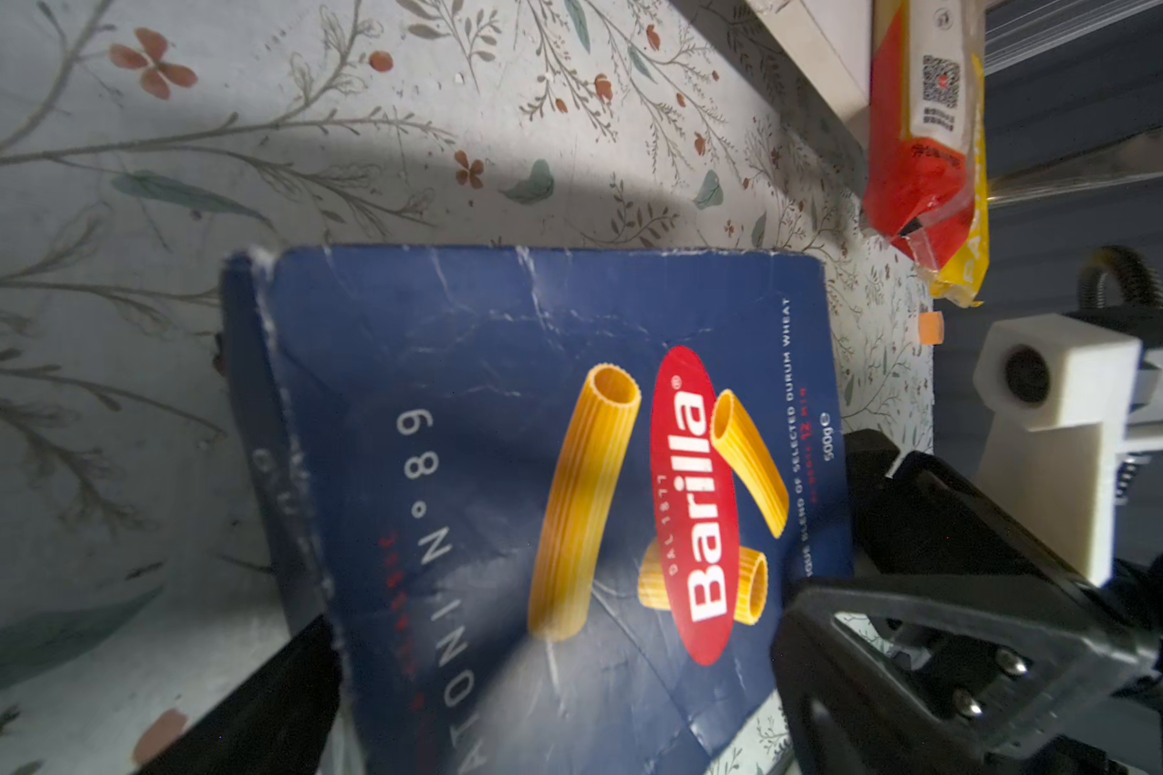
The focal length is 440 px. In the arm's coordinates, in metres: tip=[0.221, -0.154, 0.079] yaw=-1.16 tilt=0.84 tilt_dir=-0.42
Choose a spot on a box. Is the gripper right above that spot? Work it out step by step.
Box: pixel (508, 469)
Going straight down, the gripper lands at: (556, 639)
Offset right in the picture ≈ -0.013 m
Offset up in the picture ≈ 0.035 m
Picture right, in the arm's axes = (cos(yaw), sin(yaw)) = (cos(-1.16), sin(-1.16)) = (0.399, -0.917)
Picture up, in the arm's axes = (-sin(yaw), cos(yaw)) = (0.917, 0.399)
Move = offset right · picture right + offset up · picture up = -0.013 · (0.399, -0.917) + 0.035 · (0.917, 0.399) = (0.027, 0.026) m
New position = tip + move = (0.221, -0.154) + (0.027, 0.026) = (0.248, -0.128) m
Distance to move = √(0.027² + 0.026²) = 0.037 m
Lined up (within 0.02 m)? 0.037 ≥ 0.02, so no
